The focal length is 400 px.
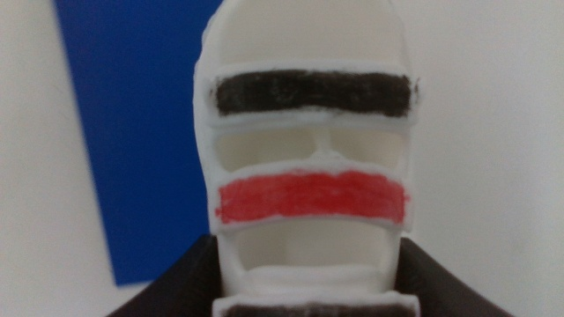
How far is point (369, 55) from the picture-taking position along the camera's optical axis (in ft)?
0.315

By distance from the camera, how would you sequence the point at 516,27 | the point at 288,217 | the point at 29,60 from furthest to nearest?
the point at 516,27, the point at 29,60, the point at 288,217

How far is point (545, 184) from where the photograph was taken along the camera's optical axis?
0.782 feet

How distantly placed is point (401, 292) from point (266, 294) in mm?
37

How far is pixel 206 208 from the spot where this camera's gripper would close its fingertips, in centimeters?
10.4

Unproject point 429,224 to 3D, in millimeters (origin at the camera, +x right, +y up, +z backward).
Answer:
(90, -37, -234)

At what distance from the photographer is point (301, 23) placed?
0.316ft

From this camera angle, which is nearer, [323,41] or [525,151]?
[323,41]

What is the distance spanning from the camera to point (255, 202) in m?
0.090

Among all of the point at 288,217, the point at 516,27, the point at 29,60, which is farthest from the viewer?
the point at 516,27

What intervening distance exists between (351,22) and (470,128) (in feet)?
0.526

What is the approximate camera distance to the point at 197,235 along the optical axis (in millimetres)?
215

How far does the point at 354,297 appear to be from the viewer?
0.084 m

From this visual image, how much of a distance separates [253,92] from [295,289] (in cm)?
4.5

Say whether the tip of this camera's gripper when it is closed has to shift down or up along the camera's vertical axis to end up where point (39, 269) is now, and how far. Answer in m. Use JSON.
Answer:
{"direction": "down", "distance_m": 0.025}

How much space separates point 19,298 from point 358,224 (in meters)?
0.199

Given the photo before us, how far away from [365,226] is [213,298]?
0.045 m

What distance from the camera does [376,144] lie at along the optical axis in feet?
0.315

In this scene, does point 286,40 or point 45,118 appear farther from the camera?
point 45,118

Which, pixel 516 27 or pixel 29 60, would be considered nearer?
pixel 29 60

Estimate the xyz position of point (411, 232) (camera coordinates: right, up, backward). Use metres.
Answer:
(0.079, -0.042, -0.232)

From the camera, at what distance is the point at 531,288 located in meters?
0.247

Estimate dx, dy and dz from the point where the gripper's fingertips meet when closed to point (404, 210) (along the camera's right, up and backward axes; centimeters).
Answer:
(6.2, 0.5, -9.8)

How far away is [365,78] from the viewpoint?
90mm

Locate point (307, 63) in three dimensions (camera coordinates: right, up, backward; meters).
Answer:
(0.007, 0.022, -0.089)

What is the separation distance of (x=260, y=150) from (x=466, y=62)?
0.590 feet

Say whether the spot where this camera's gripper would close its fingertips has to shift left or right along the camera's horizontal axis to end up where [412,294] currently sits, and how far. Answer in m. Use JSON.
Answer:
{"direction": "right", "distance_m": 0.025}
